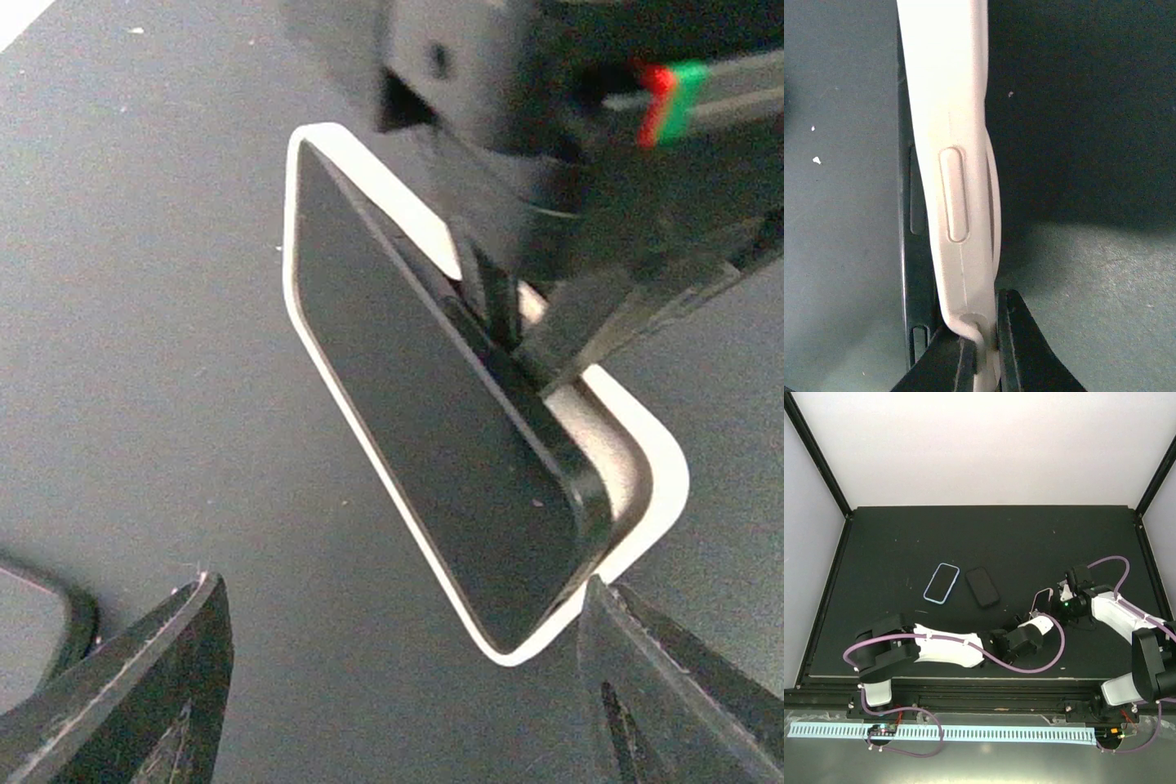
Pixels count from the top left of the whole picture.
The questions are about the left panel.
Prompt: I'm trying to figure out if point (85, 286) or the white-rimmed case at pixel (642, 474) is closer to the camera. Which?
Response: The white-rimmed case at pixel (642, 474)

Prompt: Pick the farther one: point (725, 556) or point (233, 349).
Response: Point (233, 349)

Prompt: Compute the depth of the all-black phone at pixel (432, 410) in camera coordinates. Round it.
Response: 16 cm

